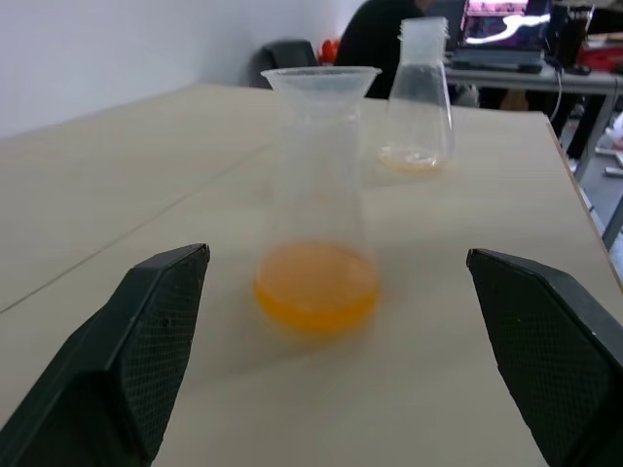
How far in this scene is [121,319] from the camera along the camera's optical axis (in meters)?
0.06

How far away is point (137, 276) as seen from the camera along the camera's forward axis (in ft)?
0.24

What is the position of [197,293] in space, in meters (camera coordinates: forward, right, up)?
(0.092, -0.028, -0.014)

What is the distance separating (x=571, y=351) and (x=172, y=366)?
0.235ft

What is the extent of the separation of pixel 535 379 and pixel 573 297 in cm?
1.7

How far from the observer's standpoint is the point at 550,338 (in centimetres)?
6.8

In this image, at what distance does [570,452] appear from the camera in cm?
6.4

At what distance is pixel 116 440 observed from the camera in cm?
6.1

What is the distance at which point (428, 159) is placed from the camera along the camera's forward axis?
1.446 feet

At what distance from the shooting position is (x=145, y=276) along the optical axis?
0.07m

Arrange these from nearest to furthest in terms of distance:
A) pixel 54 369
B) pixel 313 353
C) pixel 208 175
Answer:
pixel 54 369 < pixel 313 353 < pixel 208 175

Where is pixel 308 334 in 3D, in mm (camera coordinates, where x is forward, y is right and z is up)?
(225, -2, -58)

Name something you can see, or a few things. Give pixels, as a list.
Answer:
- near-empty flask [417,100]

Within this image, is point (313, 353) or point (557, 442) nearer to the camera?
point (557, 442)

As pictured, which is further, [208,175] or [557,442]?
[208,175]

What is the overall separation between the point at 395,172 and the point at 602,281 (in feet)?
0.74

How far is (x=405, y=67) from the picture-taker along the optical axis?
0.40 m

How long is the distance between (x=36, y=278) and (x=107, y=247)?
0.05m
